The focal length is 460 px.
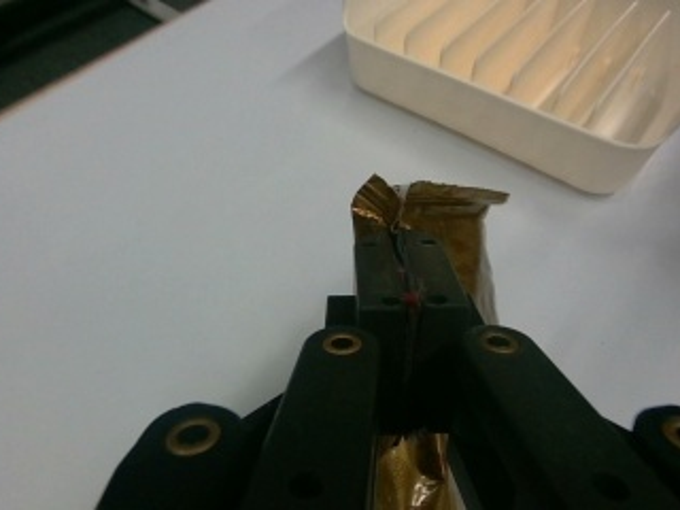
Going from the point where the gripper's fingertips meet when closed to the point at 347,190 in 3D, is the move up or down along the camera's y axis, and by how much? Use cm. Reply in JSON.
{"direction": "up", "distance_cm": 5.0}

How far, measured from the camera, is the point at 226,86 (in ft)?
1.237

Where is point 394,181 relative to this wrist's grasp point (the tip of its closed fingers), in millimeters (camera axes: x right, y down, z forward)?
(24, -56, 194)

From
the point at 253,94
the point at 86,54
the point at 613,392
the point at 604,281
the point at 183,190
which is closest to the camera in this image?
the point at 613,392

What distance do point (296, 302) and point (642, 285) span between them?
0.196 m

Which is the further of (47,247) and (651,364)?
(47,247)

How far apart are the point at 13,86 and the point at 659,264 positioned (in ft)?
6.137

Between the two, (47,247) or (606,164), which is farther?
(47,247)

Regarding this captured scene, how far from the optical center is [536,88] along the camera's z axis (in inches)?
11.12

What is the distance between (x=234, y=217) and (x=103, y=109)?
0.542ft

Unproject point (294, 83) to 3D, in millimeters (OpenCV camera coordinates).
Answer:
(-37, -139, 374)

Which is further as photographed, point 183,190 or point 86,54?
point 86,54

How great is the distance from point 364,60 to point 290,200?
0.118 m

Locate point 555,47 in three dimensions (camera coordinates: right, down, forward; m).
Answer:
(0.137, -0.132, 0.288)

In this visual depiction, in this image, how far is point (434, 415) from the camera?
0.081m

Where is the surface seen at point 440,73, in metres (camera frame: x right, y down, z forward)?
(0.064, -0.115, 0.290)

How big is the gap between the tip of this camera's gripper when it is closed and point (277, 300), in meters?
0.156

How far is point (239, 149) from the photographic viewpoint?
33.3 centimetres

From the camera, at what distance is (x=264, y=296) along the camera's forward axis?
0.263 metres

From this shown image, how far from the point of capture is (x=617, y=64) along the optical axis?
29.3cm

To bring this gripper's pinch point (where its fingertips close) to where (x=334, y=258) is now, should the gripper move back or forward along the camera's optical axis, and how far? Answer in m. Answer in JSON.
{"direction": "forward", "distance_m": 0.163}

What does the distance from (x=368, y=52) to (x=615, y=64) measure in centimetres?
16.1

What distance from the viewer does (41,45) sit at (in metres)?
1.658

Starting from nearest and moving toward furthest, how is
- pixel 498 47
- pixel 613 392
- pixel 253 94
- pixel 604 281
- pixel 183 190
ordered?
pixel 613 392 < pixel 604 281 < pixel 498 47 < pixel 183 190 < pixel 253 94

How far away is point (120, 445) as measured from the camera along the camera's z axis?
220 mm

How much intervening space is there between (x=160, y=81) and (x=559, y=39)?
30.5 cm

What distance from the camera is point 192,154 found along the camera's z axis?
13.07 inches
